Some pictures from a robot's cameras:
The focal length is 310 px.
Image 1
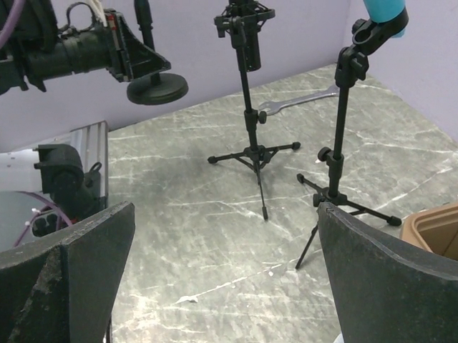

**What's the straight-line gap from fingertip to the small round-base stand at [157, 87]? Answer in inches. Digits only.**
17.7

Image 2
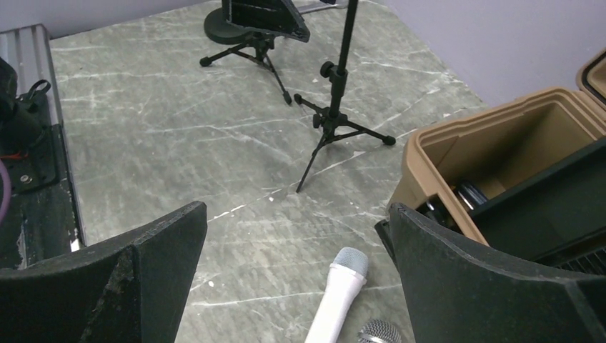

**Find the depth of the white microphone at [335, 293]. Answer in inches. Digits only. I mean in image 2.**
14.7

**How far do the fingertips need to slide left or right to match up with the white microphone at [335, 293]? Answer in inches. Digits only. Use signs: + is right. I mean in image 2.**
+1.5

